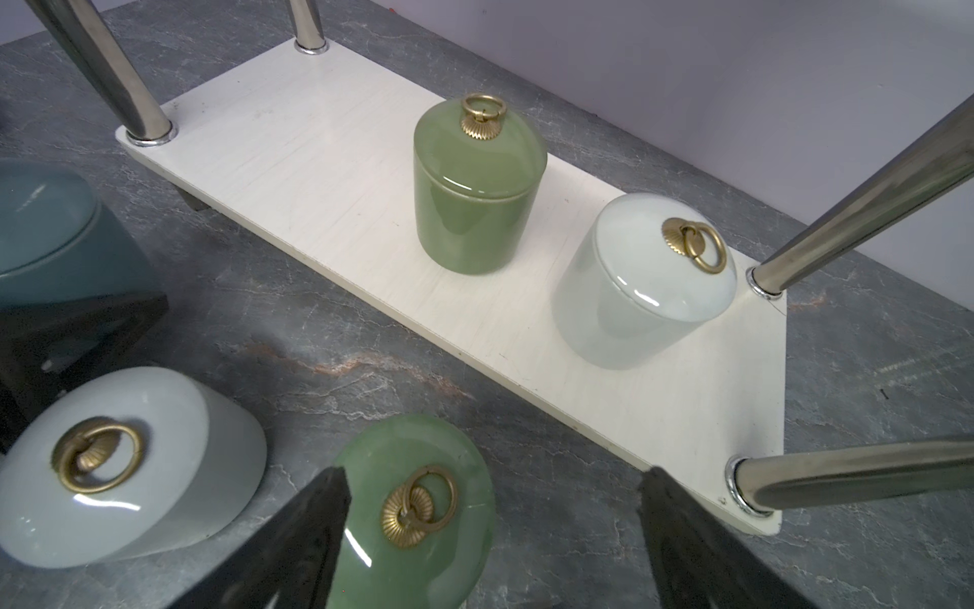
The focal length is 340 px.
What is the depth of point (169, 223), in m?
0.290
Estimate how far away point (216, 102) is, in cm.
27.5
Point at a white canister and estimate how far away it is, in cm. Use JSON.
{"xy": [132, 464], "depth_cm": 13.8}
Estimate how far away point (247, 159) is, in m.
0.254
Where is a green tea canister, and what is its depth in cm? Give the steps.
Position in the image: (475, 200)
Opposite edges: (414, 185), (541, 183)
Apparent size = sqrt((541 - 414)^2 + (185 - 183)^2) = 127 px
Physical size: about 7.0 cm
Distance = focal length * physical size / apparent size = 340 * 7.0 / 127 = 18.7 cm
